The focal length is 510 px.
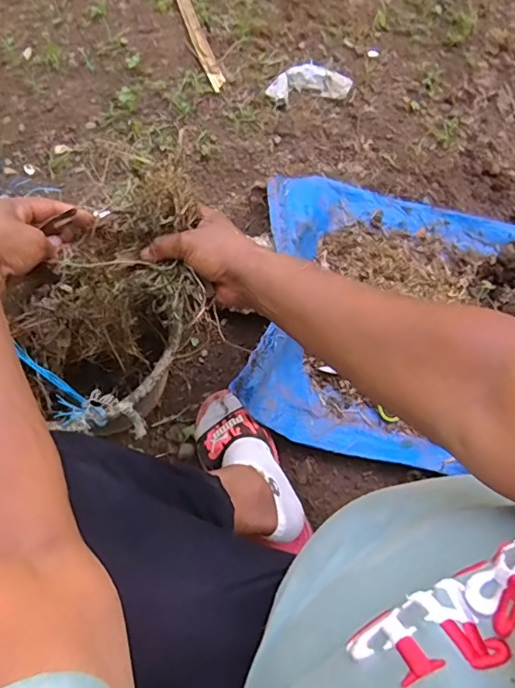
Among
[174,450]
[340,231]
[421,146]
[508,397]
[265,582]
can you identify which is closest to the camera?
[508,397]

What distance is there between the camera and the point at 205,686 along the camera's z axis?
0.32m

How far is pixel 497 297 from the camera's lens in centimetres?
83.5

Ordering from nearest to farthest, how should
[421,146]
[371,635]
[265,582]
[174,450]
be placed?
[371,635], [265,582], [174,450], [421,146]

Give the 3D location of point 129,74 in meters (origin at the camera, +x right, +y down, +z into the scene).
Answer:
(-0.265, -0.554, 1.047)

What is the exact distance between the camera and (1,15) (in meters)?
1.16

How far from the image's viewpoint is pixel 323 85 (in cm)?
104.1

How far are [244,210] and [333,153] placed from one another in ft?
0.74

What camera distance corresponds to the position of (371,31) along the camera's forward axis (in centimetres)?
114.6

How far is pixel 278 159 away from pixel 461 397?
30.39 inches

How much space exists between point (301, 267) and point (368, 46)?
95.9cm

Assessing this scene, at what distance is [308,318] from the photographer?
384mm

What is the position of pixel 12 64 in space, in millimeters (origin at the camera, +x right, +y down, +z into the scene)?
(-527, -599, 1091)

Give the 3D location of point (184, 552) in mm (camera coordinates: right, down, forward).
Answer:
(-51, 146, 356)

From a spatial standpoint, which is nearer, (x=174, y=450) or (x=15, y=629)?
(x=15, y=629)

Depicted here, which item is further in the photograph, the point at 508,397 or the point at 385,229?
the point at 385,229

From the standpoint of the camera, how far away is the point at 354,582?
0.30 metres

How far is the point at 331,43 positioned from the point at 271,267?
0.94 metres

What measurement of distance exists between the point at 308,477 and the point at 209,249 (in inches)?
16.25

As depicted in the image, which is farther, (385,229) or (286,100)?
(286,100)

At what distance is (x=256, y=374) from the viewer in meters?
0.67

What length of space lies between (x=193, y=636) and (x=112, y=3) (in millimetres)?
1324

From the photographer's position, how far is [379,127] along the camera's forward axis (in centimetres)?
101.7
